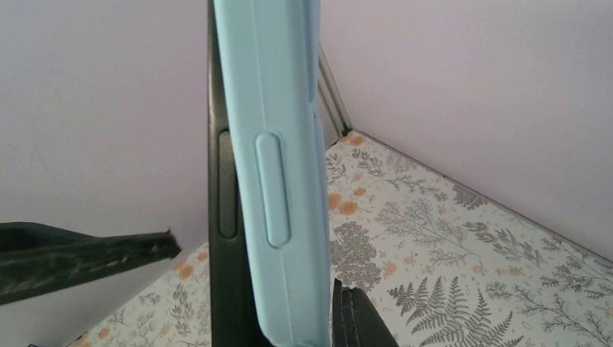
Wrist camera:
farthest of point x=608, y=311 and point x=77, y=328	point x=77, y=328
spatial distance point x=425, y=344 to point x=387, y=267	113 millimetres
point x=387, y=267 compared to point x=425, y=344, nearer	point x=425, y=344
